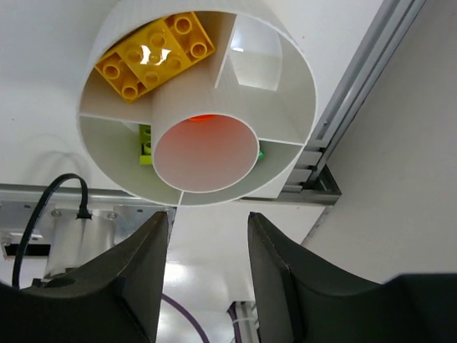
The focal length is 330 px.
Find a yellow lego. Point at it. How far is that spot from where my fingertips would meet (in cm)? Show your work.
Where the fingertips would meet: at (207, 217), depth ≈ 14.9 cm
Yellow lego: at (170, 43), depth ≈ 18.1 cm
Forward = object depth - fingertip depth = 18.1 - 14.9 = 3.2 cm
Right of the fingertips ≈ -2.1 cm
Down from the fingertips ≈ -9.1 cm
Distance = sqrt(forward^2 + right^2 + down^2) = sqrt(3.2^2 + (-2.1)^2 + (-9.1)^2) = 9.9 cm
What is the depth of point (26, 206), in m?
0.352
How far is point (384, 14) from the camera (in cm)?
27.7
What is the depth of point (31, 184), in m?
0.345
